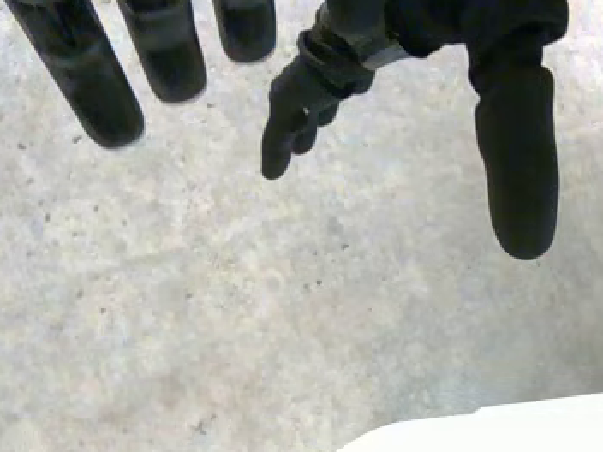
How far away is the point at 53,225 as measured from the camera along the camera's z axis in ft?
2.34

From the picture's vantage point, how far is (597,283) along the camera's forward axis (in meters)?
1.33

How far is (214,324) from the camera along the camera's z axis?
2.573 feet

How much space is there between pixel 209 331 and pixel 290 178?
0.25m

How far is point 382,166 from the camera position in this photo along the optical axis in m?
1.03

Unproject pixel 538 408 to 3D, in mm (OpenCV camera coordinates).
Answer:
(244, 187, 658)

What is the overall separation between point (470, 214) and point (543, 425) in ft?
1.88

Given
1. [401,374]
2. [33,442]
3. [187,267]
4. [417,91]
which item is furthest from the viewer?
[417,91]

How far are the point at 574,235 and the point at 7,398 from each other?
108.0 cm

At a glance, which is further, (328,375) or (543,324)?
(543,324)

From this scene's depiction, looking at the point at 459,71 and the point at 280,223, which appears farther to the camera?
the point at 459,71

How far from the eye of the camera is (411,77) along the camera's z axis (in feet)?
3.74

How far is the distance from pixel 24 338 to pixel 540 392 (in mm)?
832

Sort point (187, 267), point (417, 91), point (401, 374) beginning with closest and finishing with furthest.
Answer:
point (187, 267), point (401, 374), point (417, 91)

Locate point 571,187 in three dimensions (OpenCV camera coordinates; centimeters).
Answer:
(56.5, -8.2, 136.9)

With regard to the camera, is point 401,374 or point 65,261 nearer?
point 65,261

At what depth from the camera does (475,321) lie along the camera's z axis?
3.484ft

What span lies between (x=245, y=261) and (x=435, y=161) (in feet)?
1.41

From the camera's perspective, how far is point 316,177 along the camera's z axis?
94.6 centimetres

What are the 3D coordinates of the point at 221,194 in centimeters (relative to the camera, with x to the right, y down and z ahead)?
(-9.5, -3.7, 84.5)

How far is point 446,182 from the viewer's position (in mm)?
1115

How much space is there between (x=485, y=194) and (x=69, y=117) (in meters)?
0.71

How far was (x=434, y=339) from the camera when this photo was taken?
99.3 cm
